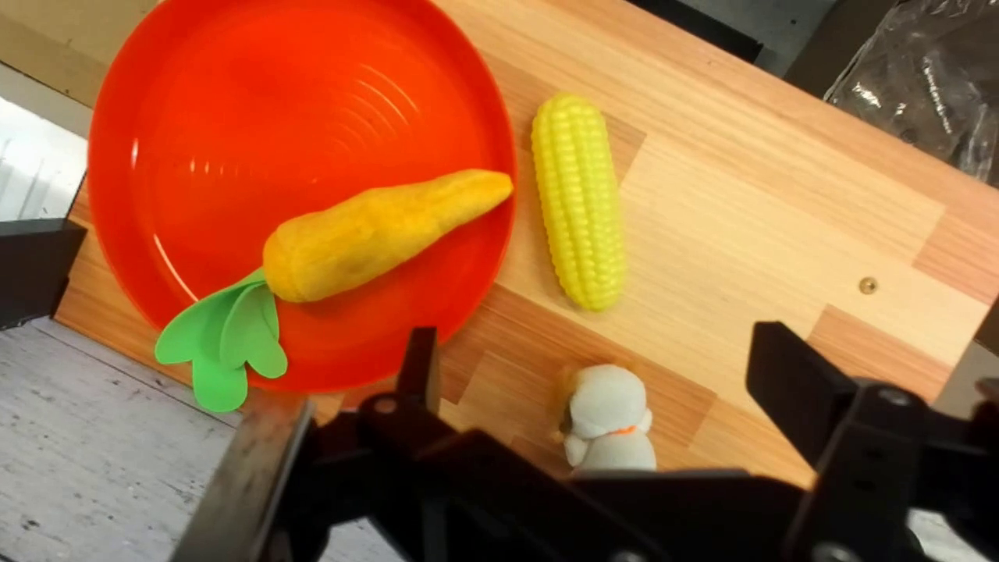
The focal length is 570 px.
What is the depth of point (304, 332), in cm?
26.8
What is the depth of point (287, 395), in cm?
25.5
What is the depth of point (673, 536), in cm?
8.2
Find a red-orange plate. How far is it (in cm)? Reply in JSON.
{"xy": [282, 104], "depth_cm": 25.6}
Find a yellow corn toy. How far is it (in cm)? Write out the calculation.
Position in the image: (577, 180)
Edges: (562, 94), (598, 309)
Size in the image = √((598 − 562)² + (309 − 94)²) = 218 px
Physical size ≈ 9.1 cm
Depth = focal length × physical size ÷ size in the image = 570 × 9.1 ÷ 218 = 23.8 cm
